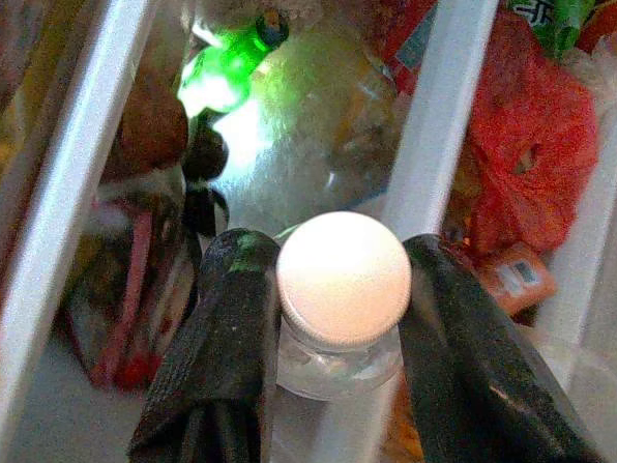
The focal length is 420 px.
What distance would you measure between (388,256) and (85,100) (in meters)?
0.117

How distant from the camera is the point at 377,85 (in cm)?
37.5

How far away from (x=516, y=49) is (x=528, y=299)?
195 mm

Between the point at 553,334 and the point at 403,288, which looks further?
the point at 553,334

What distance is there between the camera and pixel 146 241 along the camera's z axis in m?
0.423

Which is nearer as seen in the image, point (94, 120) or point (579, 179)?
point (94, 120)

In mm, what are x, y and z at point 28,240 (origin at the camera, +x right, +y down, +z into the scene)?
(-94, 3, 141)

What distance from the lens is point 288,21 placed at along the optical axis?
425 mm

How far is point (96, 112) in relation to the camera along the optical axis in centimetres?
14.3

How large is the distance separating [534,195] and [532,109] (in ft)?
0.219

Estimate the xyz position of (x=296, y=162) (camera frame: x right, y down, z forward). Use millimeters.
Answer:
(-12, -71, 432)

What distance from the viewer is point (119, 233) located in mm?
434

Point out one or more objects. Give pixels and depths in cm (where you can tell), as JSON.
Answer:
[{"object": "red bag", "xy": [533, 139], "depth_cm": 32.0}, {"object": "green bottle", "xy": [228, 60]}]

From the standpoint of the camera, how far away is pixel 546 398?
0.187 ft

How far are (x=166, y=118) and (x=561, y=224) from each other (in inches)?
14.63

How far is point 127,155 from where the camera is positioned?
0.407m

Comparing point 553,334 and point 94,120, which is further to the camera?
point 553,334

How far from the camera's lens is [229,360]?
0.060 meters
